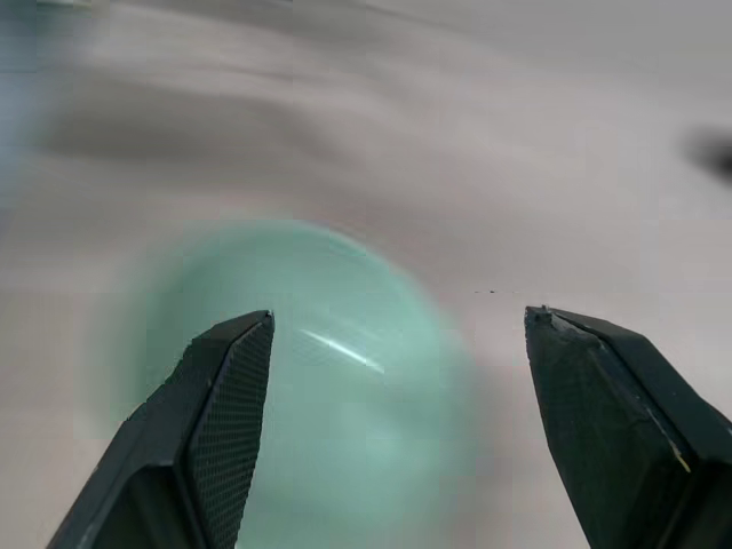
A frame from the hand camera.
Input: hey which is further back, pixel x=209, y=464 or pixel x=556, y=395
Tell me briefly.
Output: Pixel x=556, y=395 lies farther out.
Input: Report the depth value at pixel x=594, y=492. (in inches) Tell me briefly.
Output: 2.8 inches from the camera.
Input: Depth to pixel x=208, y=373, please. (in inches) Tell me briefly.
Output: Roughly 2.8 inches from the viewpoint.
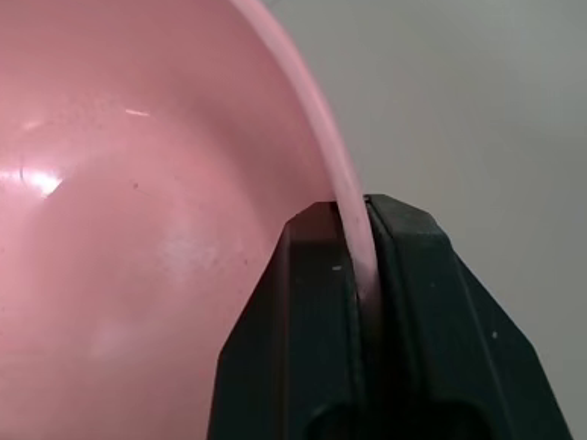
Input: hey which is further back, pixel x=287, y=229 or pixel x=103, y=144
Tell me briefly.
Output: Pixel x=103, y=144 lies farther out.
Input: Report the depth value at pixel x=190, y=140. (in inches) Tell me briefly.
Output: 4.8 inches from the camera.
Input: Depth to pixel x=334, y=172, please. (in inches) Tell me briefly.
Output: Roughly 3.0 inches from the viewpoint.
